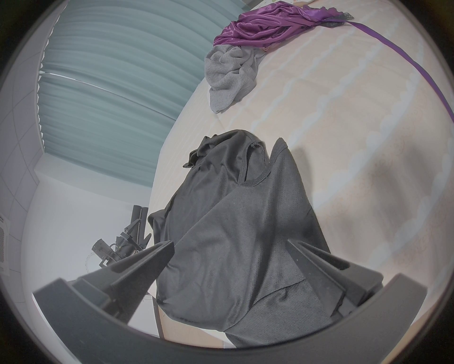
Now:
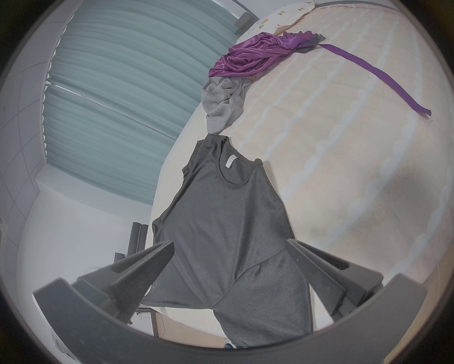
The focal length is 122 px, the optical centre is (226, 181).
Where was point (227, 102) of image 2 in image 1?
[236, 72]
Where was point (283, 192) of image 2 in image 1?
[318, 196]
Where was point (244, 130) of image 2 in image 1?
[259, 107]
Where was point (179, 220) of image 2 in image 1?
[177, 210]
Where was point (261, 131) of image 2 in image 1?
[284, 109]
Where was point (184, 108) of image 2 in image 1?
[184, 86]
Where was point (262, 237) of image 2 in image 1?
[284, 253]
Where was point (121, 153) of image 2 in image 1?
[119, 135]
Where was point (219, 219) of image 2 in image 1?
[225, 219]
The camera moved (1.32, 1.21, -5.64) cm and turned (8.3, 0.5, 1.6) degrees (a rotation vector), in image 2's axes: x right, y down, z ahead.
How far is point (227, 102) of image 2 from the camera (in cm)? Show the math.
In image 1: (236, 72)
Lens distortion: too large to triangulate
Depth by eye ≈ 32.3 cm
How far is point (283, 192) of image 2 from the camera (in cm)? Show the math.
In image 1: (318, 196)
Lens distortion: too large to triangulate
Depth by eye ≈ 15.7 cm
